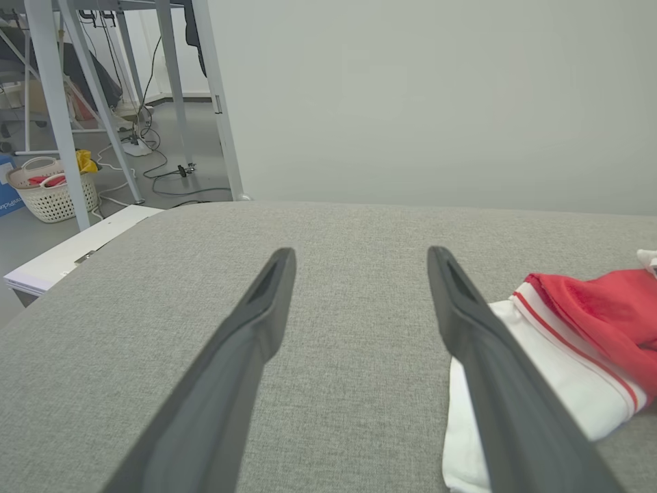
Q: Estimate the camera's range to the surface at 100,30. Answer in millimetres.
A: The camera is separated from the surface at 100,30 by 2113 mm.
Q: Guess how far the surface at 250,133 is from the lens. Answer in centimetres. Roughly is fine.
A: The z-distance from the camera to the surface at 250,133 is 67 cm.
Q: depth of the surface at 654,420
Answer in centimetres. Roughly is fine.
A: The distance between the lens and the surface at 654,420 is 18 cm.
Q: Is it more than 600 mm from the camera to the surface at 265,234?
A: No
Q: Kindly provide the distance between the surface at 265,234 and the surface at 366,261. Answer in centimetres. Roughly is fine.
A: The surface at 265,234 and the surface at 366,261 are 13 cm apart.
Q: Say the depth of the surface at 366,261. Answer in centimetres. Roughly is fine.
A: The depth of the surface at 366,261 is 32 cm.
